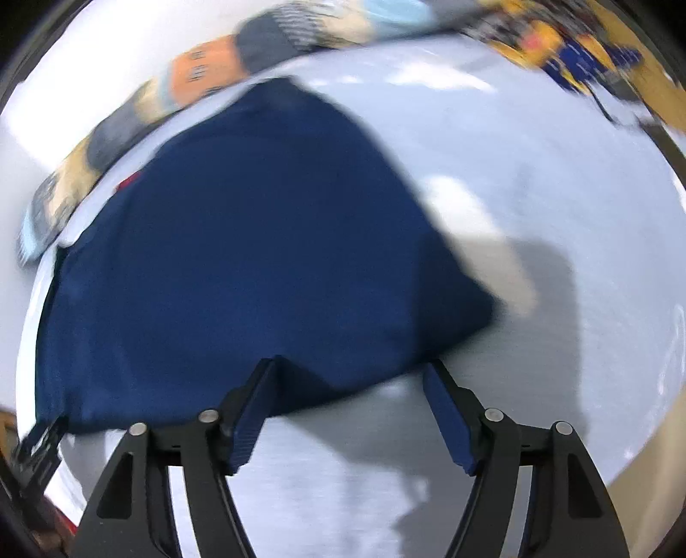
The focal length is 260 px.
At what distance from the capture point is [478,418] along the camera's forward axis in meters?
0.07

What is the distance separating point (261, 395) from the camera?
0.301 feet

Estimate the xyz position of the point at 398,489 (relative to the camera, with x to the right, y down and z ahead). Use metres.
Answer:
(0.023, 0.090, 0.096)

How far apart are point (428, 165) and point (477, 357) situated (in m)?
0.13

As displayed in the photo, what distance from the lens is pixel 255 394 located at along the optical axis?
0.09 m

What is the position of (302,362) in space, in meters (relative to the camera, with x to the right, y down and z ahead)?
(-0.021, 0.031, 0.119)

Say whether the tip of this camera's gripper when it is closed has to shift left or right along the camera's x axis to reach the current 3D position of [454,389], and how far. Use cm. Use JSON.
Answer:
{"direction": "right", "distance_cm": 3.8}

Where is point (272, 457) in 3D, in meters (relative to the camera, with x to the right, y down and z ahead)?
(-0.039, 0.083, 0.113)

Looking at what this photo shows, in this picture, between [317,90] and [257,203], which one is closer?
[257,203]

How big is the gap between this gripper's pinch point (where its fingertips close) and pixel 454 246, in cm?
8.5

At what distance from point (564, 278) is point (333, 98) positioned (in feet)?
0.92

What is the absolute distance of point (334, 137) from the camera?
16.8 centimetres

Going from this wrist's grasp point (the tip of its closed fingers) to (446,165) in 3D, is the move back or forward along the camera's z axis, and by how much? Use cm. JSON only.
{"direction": "forward", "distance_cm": 3.0}

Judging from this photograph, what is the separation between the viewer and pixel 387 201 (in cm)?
14.0

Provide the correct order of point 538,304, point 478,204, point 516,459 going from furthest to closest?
1. point 478,204
2. point 538,304
3. point 516,459

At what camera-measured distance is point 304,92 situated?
0.667 feet

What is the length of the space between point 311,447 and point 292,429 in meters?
0.01

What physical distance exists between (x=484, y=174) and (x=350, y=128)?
102 mm

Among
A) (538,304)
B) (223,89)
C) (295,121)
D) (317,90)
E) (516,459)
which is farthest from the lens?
(223,89)

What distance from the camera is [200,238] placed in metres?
0.15

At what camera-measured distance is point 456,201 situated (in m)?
0.14

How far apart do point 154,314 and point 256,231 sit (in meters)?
0.09

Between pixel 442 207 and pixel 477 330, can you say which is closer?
pixel 477 330

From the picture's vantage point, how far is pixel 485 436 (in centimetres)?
6.5

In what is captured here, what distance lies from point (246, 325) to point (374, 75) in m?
0.33

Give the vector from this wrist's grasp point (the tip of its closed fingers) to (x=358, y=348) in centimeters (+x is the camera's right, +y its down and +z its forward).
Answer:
(0.4, -1.2, -1.2)

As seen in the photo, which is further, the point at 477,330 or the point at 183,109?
the point at 183,109
